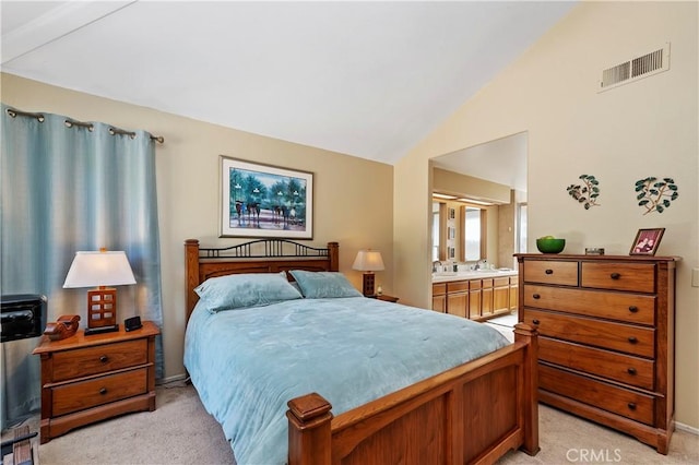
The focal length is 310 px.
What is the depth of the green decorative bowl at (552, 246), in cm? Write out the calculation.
Edge pixels: (536, 244), (565, 244)
Actual size ≈ 25.1 cm
Size in pixels = 565 - 536 = 29 px
Depth = focal length × actual size / size in pixels = 310 × 25.1 / 29 = 268.3 cm
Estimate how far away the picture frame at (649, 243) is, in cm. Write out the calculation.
Edge pixels: (629, 254), (665, 228)
Actual size ≈ 31.8 cm
Size in pixels = √((665 - 629)² + (254 - 228)²) = 44 px
Depth = focal length × actual size / size in pixels = 310 × 31.8 / 44 = 224.0 cm
